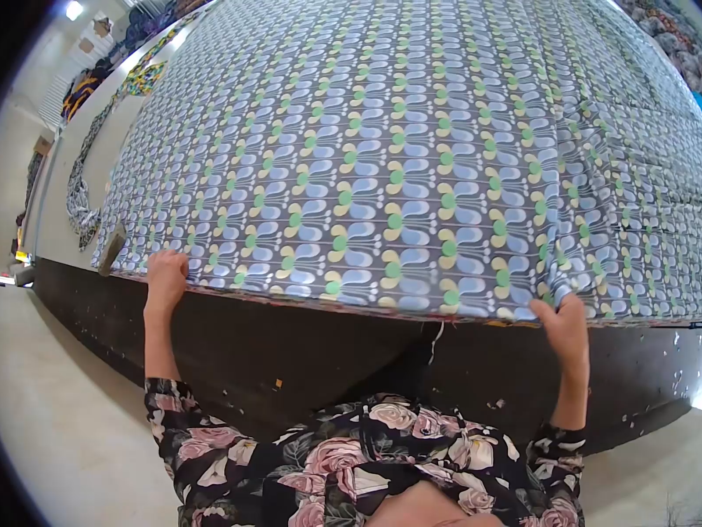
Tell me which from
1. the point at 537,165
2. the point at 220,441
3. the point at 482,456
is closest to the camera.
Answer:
the point at 482,456

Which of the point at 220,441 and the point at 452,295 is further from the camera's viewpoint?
the point at 452,295

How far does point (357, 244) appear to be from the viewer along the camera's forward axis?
38.8 centimetres

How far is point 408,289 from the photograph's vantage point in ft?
1.161

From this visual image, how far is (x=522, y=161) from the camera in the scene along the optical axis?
36.2 centimetres

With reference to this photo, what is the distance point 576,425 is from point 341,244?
17.55 inches

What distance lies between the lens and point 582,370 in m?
0.227

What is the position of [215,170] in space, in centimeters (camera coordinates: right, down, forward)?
(-28.2, -19.1, 48.3)

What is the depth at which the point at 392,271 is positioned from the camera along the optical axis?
36.8cm

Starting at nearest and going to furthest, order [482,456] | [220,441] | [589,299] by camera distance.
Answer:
[482,456]
[220,441]
[589,299]

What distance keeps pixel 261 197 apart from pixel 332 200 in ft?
0.440

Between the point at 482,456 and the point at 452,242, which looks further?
the point at 452,242

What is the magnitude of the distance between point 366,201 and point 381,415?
296 mm

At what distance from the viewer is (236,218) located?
450 mm

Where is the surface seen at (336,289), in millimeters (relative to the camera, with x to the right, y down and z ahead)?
(-20, 35, 366)

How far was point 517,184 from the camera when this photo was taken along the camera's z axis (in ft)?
1.169

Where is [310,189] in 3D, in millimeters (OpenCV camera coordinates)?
(-67, -120, 426)

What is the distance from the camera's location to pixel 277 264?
0.409 meters

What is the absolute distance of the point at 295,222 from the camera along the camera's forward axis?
419 millimetres

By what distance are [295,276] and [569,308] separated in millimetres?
382

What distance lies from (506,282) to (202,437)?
1.504ft

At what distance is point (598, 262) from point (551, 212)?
0.124 m
